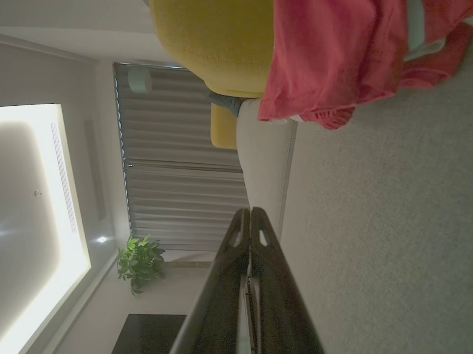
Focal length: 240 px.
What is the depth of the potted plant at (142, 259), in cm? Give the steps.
Physical span ≈ 71.1 cm
Edges: (118, 275), (159, 248)
Apparent span = √((159 - 118)² + (275 - 248)²) = 49 px
Distance = focal length × physical span / apparent span = 240 × 71.1 / 49 = 348.2 cm
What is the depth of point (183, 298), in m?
3.411
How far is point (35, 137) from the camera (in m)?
2.387
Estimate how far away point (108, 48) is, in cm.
226.0
